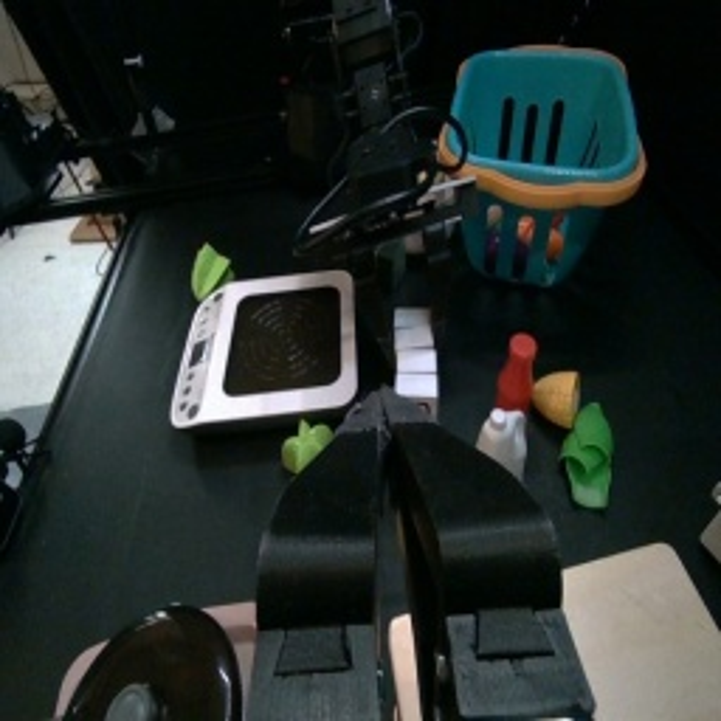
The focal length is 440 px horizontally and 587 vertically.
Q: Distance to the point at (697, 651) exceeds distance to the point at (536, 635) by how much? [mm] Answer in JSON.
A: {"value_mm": 131}
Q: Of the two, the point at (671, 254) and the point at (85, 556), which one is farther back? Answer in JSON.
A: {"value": "point at (671, 254)"}
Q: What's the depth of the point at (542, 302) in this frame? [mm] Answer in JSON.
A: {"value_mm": 513}
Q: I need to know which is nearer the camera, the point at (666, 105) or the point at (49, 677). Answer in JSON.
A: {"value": "point at (49, 677)"}
